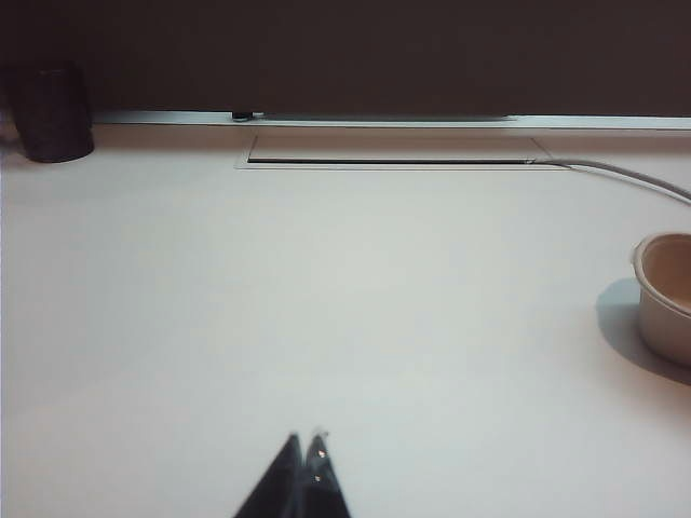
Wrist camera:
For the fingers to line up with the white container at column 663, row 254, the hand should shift 22.7 cm right.
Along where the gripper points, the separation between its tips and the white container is 24.7 cm.
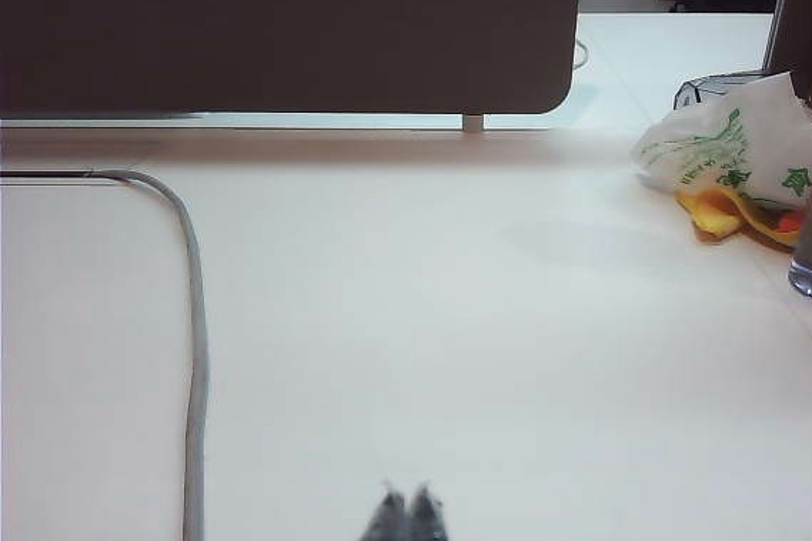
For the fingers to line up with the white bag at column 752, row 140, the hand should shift 20.6 cm right.
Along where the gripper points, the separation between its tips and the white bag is 38.1 cm.
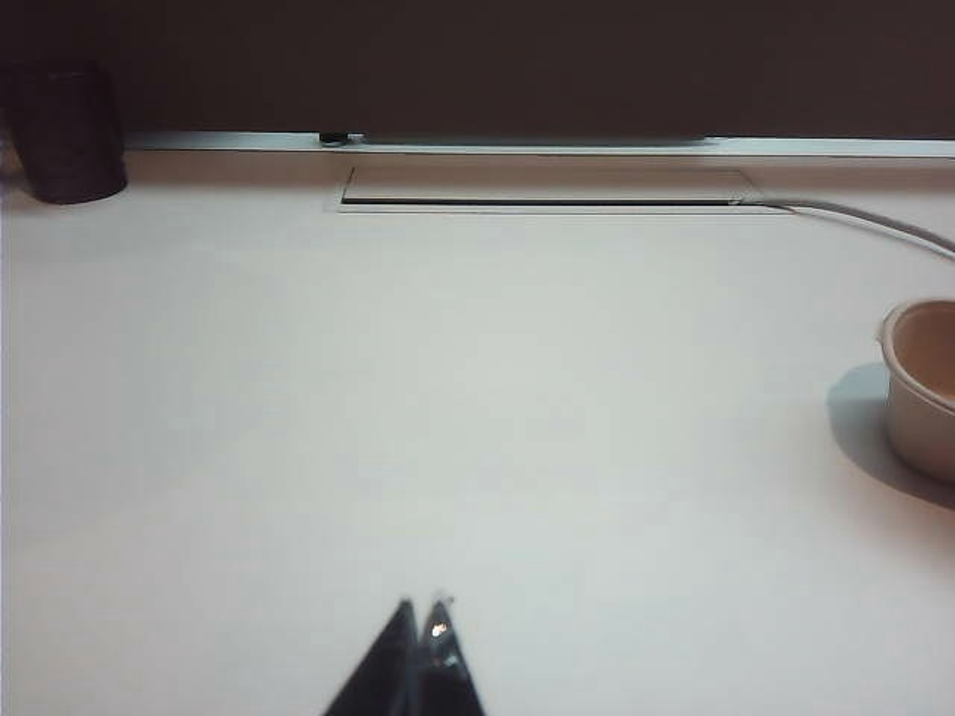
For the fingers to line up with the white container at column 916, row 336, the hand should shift 22.4 cm right.
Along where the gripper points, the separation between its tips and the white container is 24.6 cm.
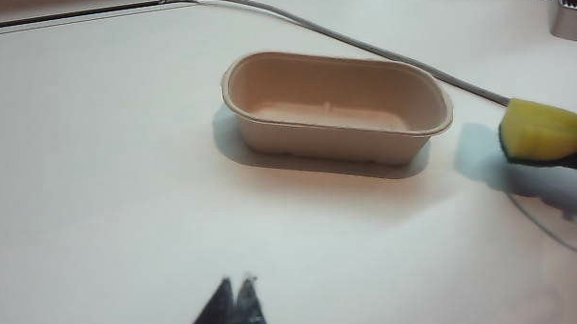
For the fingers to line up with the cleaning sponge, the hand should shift 19.5 cm right.
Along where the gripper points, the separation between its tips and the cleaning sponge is 21.3 cm.
